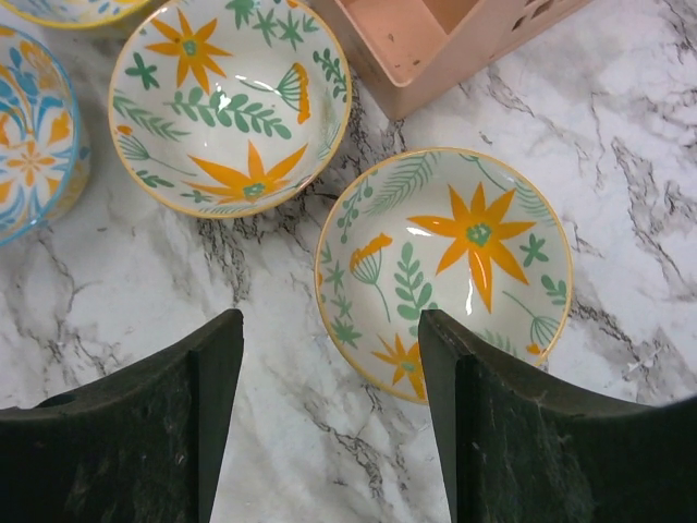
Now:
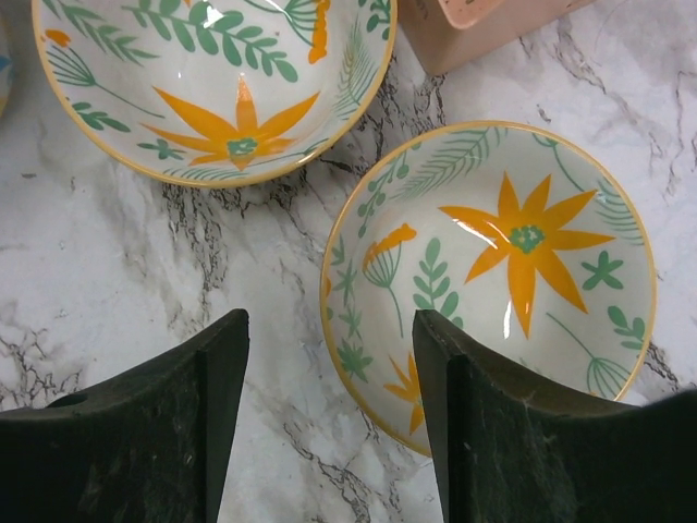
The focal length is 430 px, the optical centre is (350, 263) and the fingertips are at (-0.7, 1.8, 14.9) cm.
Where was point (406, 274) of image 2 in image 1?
[388, 272]
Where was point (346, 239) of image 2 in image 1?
[331, 244]
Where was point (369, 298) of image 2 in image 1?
[358, 291]
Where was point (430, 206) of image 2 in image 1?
[399, 218]
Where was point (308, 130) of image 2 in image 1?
[301, 171]
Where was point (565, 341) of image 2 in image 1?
[516, 309]
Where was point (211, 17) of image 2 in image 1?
[224, 102]
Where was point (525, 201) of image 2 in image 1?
[470, 205]
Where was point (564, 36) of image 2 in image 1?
[494, 78]
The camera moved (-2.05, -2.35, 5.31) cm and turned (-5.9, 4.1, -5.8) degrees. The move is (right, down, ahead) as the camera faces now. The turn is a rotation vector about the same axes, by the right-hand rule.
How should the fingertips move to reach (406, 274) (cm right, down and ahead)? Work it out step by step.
Same point in image 1: (388, 272)
Lens distortion: small
With the camera's turn undone = (388, 272) rotated by (5.9, -4.1, 5.8) degrees = (358, 230)
Shift in x = 358 - 406 = -48 px
Pixels from centre = 358 - 350 = 8 px
Depth = (focal length * move right - pixels from centre * move ahead) / shift = (430 * (-2.05) - 8 * 5.31) / (-48) = (-881.5 - 42.48) / (-48) = -923.98 / (-48) = 19.2 cm
Right of the camera = (x - centre x) * depth / focal length = (406 - 350) * 19.2 / 430 = 2.5 cm
Down from the camera = (y - centre y) * depth / focal length = (274 - 263) * 19.2 / 430 = 0.5 cm
From the fingertips = (right, down, depth) - fingertips = (2.5, 0.5, 19.2) - (-0.7, 1.8, 14.9) = (3.2, -1.3, 4.3) cm
Is that point where the fingertips would close? no
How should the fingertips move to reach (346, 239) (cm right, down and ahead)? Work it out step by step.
Same point in image 1: (331, 244)
Lens distortion: small
With the camera's turn undone = (331, 244) rotated by (5.9, -4.1, 5.8) degrees = (304, 196)
Shift in y = 196 - 239 = -43 px
Pixels from centre = 196 - 263 = -67 px
Depth = (focal length * move down - pixels from centre * move ahead) / shift = (430 * (-2.35) - (-67) * 5.31) / (-43) = (-1010.5 - (-355.77)) / (-43) = -654.73 / (-43) = 15.2 cm
Right of the camera = (x - centre x) * depth / focal length = (346 - 350) * 15.2 / 430 = -0.1 cm
Down from the camera = (y - centre y) * depth / focal length = (239 - 263) * 15.2 / 430 = -0.8 cm
From the fingertips = (right, down, depth) - fingertips = (-0.1, -0.8, 15.2) - (-0.7, 1.8, 14.9) = (0.6, -2.6, 0.3) cm
Is that point where the fingertips would close? no
